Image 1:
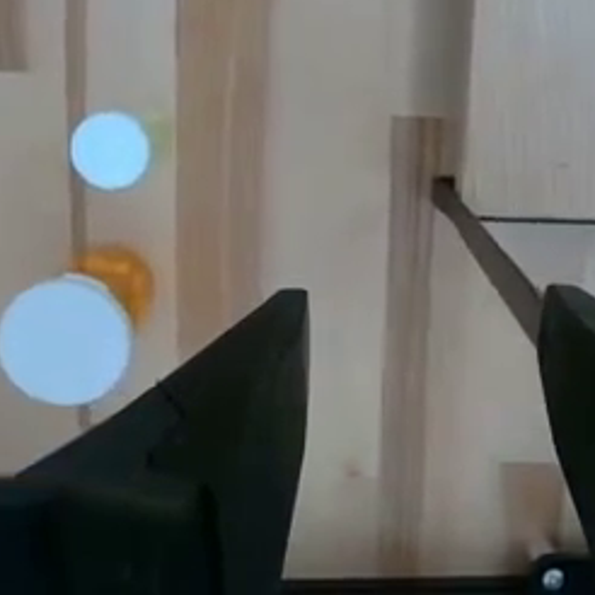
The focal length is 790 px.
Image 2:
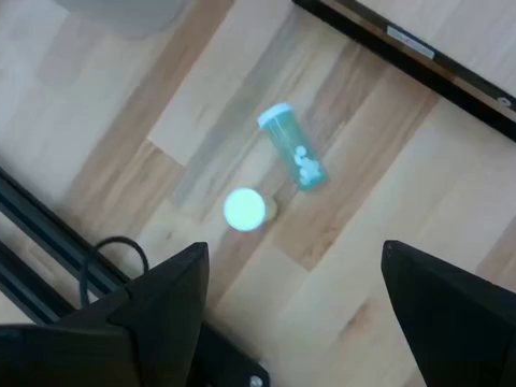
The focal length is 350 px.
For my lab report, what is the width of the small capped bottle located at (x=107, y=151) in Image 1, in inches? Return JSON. {"value_in": 1.0}
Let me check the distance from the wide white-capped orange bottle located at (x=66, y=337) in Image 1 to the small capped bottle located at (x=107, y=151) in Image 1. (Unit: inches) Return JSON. {"value_in": 2.6}
